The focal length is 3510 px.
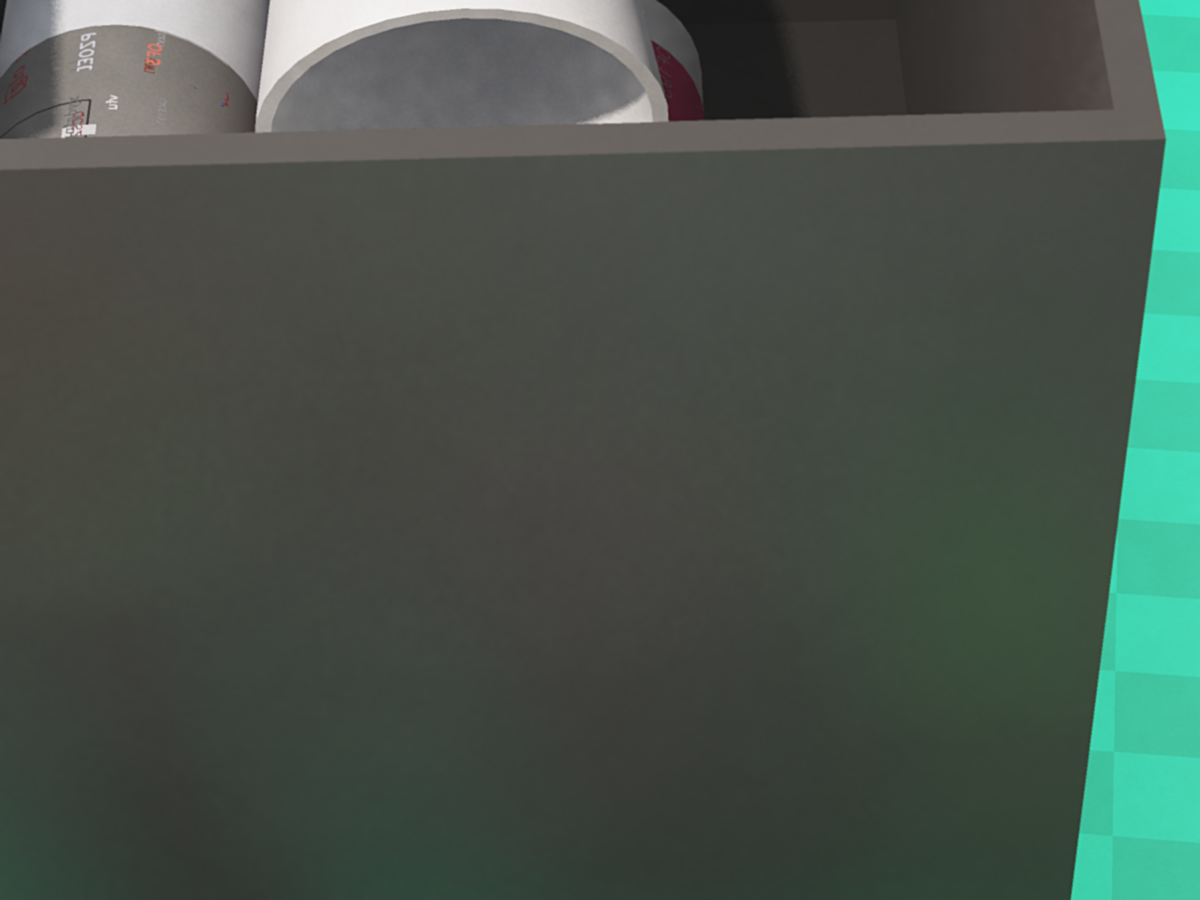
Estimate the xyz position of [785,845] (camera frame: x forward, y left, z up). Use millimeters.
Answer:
(588, -31, -66)

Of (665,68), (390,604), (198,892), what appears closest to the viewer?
(390,604)

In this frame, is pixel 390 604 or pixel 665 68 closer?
pixel 390 604

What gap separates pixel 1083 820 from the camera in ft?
2.207

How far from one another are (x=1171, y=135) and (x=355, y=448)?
1.132 ft

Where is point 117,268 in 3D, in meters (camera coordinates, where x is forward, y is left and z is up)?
(0.491, 0.067, 0.025)

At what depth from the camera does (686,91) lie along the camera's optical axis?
2.467 feet

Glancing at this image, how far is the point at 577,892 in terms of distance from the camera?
23.48 inches

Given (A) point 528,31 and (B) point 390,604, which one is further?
(A) point 528,31

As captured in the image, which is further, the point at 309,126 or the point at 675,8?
the point at 675,8

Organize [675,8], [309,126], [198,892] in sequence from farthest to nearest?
[675,8], [309,126], [198,892]

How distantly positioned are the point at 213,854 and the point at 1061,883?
144mm

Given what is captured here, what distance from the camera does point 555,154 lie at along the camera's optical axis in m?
0.477

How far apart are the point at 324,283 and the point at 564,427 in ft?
0.147

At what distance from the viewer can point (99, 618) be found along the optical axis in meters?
0.544

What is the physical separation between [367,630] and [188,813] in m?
0.055

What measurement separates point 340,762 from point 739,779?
0.065 meters

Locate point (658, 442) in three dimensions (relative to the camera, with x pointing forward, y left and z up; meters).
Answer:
(0.518, -0.009, 0.001)

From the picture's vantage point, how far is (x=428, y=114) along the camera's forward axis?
0.710 metres

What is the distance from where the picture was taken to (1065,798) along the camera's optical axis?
0.580 metres

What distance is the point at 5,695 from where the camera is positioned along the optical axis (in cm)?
55.7

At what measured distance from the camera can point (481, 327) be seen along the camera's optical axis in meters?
0.500
